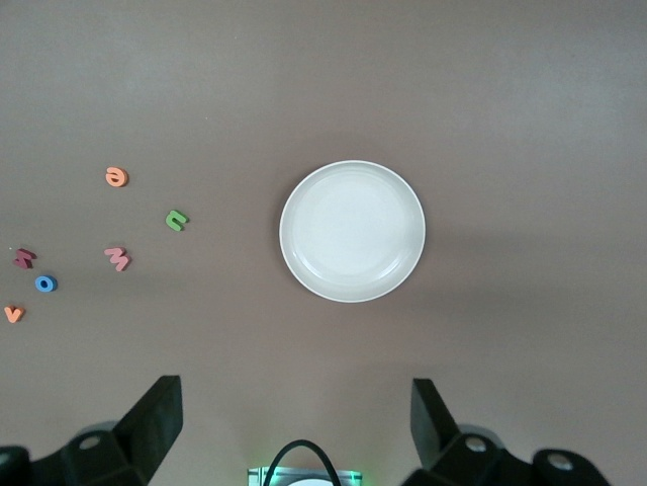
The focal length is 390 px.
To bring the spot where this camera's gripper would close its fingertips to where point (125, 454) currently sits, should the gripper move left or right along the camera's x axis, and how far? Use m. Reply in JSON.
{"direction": "left", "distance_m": 0.046}

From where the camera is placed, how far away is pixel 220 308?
0.585 metres

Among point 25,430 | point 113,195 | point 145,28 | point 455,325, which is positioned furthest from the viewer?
point 25,430

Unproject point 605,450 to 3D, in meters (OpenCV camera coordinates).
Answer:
(0.472, 0.347, 0.657)

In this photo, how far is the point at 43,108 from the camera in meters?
0.506

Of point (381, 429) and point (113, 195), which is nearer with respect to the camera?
point (113, 195)

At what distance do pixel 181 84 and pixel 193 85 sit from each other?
1.6cm

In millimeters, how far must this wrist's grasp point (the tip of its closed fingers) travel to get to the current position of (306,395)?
498

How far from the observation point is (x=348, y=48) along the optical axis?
1.614 feet

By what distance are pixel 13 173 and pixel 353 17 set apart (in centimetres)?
49.7

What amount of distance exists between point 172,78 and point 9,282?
1.266ft

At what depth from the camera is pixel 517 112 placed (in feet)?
1.692

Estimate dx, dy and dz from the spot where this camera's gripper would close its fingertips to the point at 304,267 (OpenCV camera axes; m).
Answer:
(-0.019, -0.027, 0.394)

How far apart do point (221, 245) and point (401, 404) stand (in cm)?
38.2

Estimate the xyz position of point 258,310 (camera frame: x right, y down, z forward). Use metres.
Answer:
(-0.101, 0.098, 0.587)

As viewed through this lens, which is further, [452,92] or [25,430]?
[25,430]

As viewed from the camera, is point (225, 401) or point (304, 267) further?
point (225, 401)

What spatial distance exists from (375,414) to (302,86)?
1.681 ft

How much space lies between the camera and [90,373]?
0.612 metres

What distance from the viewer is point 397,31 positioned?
48.8 cm

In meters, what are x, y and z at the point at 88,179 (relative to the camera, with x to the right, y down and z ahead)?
(-0.325, -0.089, 0.531)

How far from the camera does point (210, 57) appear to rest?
493 millimetres

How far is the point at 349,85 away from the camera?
1.654ft

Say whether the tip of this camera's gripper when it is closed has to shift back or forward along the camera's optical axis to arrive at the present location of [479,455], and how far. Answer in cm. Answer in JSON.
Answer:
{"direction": "back", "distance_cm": 6.4}

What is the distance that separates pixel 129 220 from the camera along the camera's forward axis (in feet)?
1.796

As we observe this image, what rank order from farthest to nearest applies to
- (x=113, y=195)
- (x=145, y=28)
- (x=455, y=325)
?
1. (x=455, y=325)
2. (x=113, y=195)
3. (x=145, y=28)

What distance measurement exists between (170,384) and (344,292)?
0.434 metres
